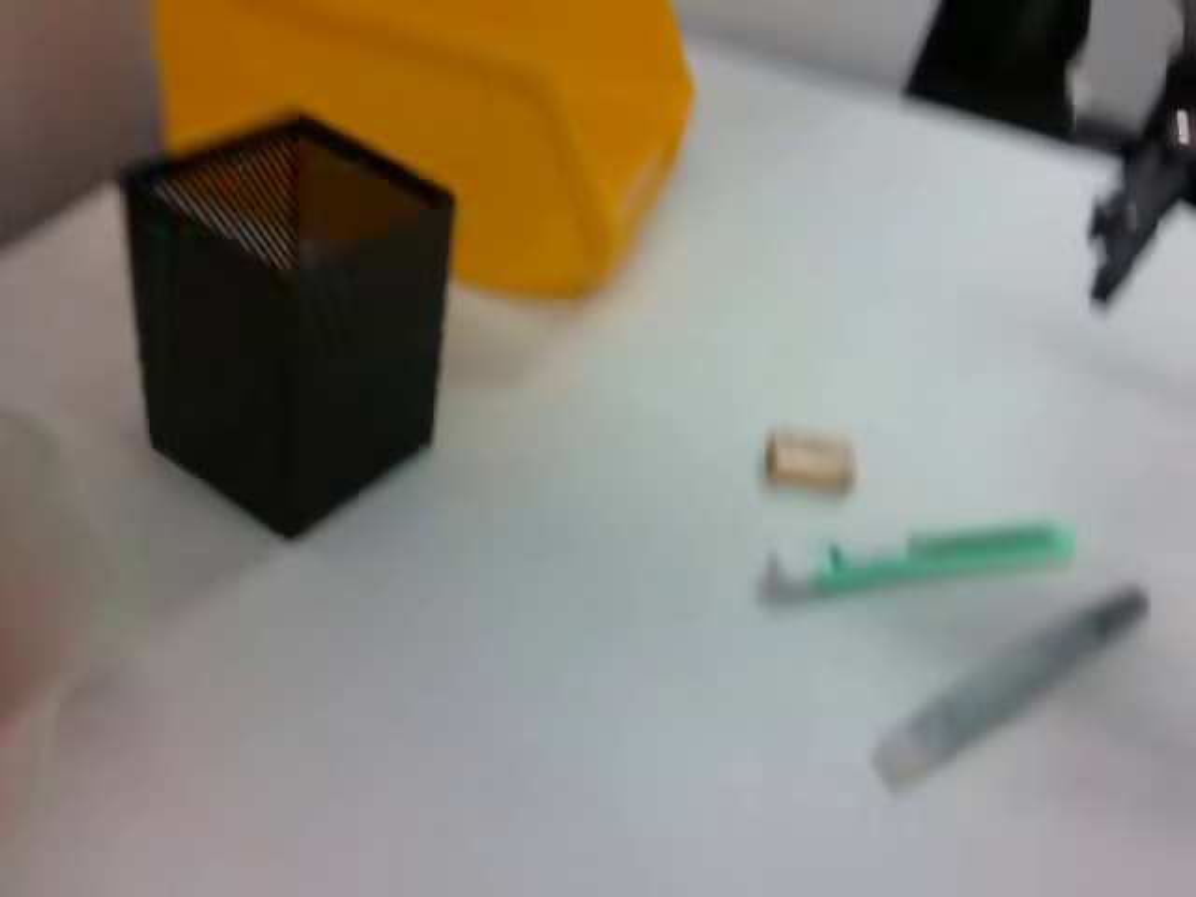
At what distance from the camera does the pen holder at pixel x=305, y=290 appear? Round it.
=> Roughly 0.31m.
How wide should I open the fingers to get around the pen holder at pixel x=305, y=290? Round it.
=> Roughly 0.10m.
